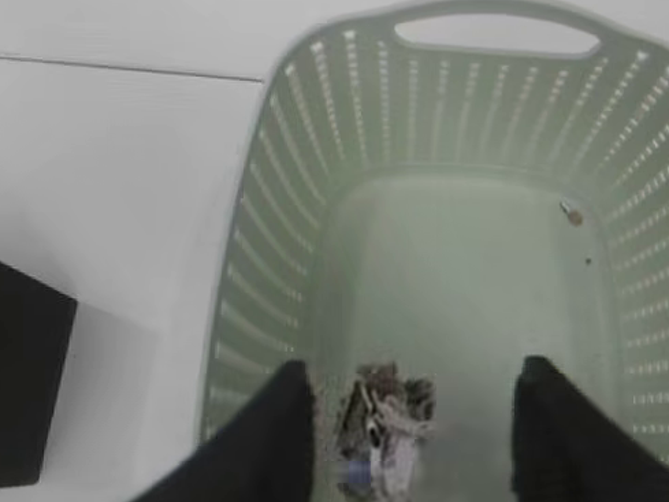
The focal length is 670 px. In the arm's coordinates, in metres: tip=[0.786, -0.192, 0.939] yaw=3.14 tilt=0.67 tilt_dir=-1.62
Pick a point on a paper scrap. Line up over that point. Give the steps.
Paper scrap: at (382, 442)
Going straight down, the gripper lands at: (391, 394)
Gap right in the picture ≈ -0.004 m
Gap up in the picture ≈ -0.018 m
Picture right, in the arm's axes = (cos(yaw), sin(yaw)) = (cos(3.14), sin(3.14)) = (-1.000, 0.002)
Picture up, in the arm's axes = (-sin(yaw), cos(yaw)) = (-0.002, -1.000)
Move = gap right * picture right + gap up * picture up = -0.004 * (-1.000, 0.002) + (-0.018) * (-0.002, -1.000) = (0.004, 0.018) m
Goal = tip + move = (0.786, -0.192) + (0.004, 0.018) = (0.790, -0.174) m
Distance to move = sqrt(0.004^2 + 0.018^2) = 0.018 m
Lined up before the move (within 0.02 m)? 0.018 < 0.02, so yes
